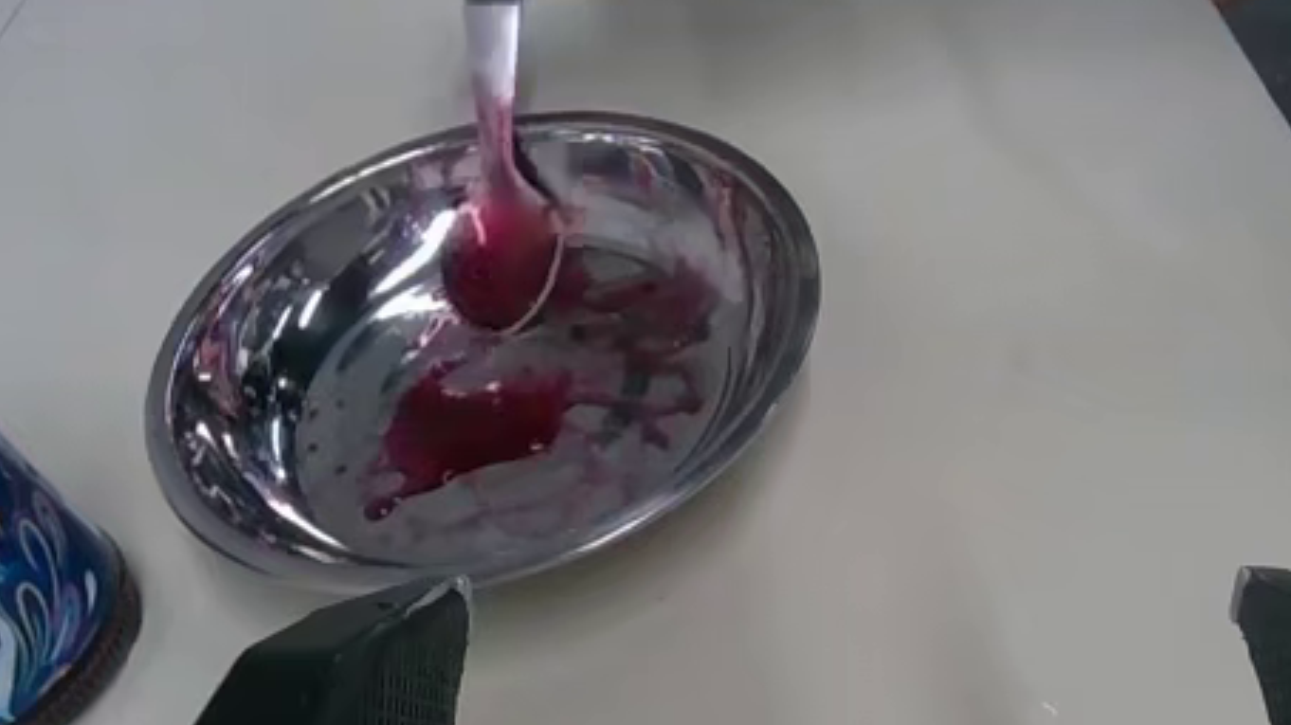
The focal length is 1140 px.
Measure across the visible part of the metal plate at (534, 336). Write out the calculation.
Actual span ≈ 13.5 cm
Opposite edges: (155, 463), (811, 245)
Apparent span = √((811 − 155)² + (463 − 245)²) = 691 px
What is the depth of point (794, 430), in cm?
23.1
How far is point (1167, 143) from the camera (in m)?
0.275
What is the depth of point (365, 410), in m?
0.246
